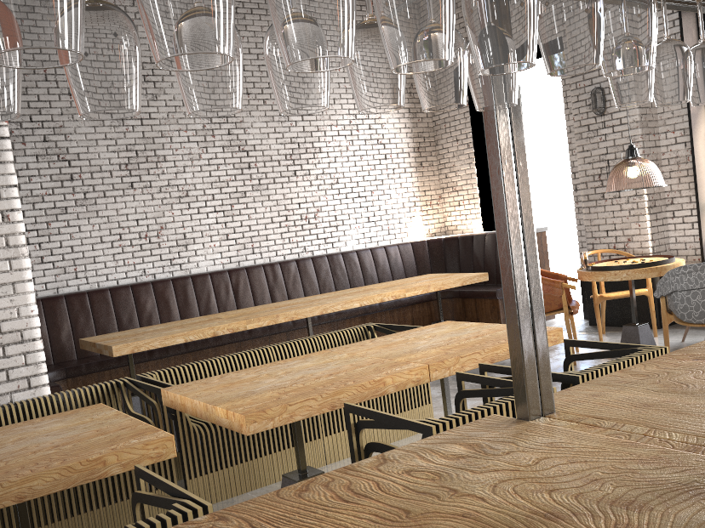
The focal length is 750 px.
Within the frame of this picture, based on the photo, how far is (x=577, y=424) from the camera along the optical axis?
150cm

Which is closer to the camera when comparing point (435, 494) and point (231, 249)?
point (435, 494)

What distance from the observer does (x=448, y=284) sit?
7.99m

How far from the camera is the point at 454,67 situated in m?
1.27

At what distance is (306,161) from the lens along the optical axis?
9628mm

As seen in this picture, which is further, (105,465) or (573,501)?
(105,465)

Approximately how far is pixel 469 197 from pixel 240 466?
22.0 ft

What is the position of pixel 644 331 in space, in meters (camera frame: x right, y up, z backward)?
(2.64, -0.61, -6.74)

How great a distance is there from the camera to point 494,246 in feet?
31.0

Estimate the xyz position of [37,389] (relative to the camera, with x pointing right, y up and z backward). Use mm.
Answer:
(-1830, -732, -4445)

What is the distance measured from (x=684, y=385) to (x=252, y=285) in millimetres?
7177

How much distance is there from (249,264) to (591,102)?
14.2 ft

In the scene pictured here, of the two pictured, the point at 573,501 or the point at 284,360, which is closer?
the point at 573,501

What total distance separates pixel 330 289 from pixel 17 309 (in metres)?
5.02

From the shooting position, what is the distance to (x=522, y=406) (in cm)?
158

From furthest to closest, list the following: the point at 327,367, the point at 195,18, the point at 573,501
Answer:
the point at 327,367 → the point at 573,501 → the point at 195,18

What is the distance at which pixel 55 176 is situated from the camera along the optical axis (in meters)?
7.96

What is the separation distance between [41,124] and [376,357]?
5.42 meters

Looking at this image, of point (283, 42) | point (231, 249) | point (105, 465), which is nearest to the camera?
point (283, 42)

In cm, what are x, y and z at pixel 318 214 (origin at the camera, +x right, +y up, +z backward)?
(-43, 63, -970)

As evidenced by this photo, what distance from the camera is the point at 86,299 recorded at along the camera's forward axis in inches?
300

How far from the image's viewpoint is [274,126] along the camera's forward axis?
9377 mm

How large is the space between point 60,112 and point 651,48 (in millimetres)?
7809
